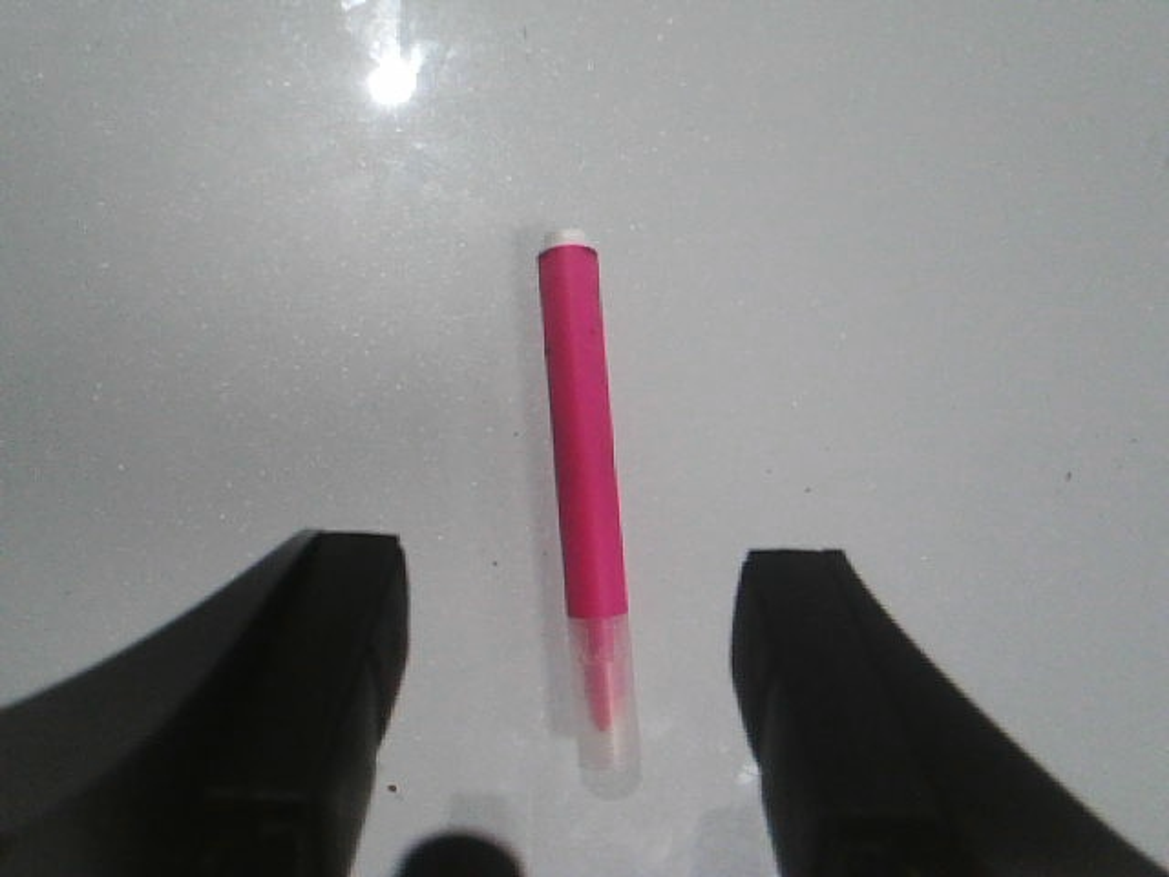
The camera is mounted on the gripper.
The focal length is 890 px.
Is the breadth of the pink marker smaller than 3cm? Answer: Yes.
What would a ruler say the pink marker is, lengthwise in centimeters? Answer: My estimate is 13.5cm.
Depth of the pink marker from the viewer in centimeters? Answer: About 22.4cm from the camera.
